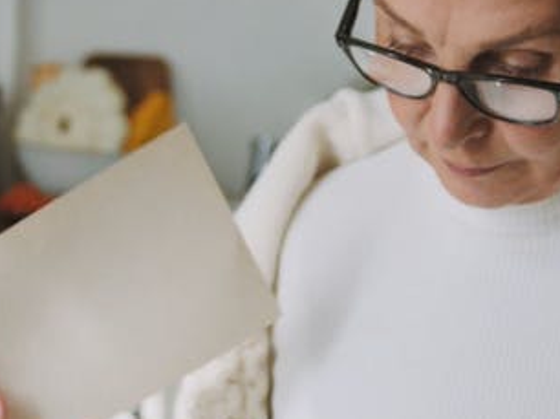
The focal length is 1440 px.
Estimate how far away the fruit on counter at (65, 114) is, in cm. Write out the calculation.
Edges: (17, 120), (127, 120)
Physical size: about 18.7 cm
Size in the image = 127 - 17 = 110 px
Distance from the camera = focal length * physical size / size in the image = 1440 * 18.7 / 110 = 244.8 cm
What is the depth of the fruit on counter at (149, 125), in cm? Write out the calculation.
Edges: (123, 145), (175, 113)
Physical size: about 10.7 cm
Size in the image = sqrt((175 - 123)^2 + (145 - 113)^2) = 61 px
Distance from the camera = focal length * physical size / size in the image = 1440 * 10.7 / 61 = 252.6 cm
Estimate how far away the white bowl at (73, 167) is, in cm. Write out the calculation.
Edges: (15, 147), (119, 155)
Physical size: about 17.5 cm
Size in the image = sqrt((119 - 15)^2 + (155 - 147)^2) = 104 px
Distance from the camera = focal length * physical size / size in the image = 1440 * 17.5 / 104 = 242.3 cm
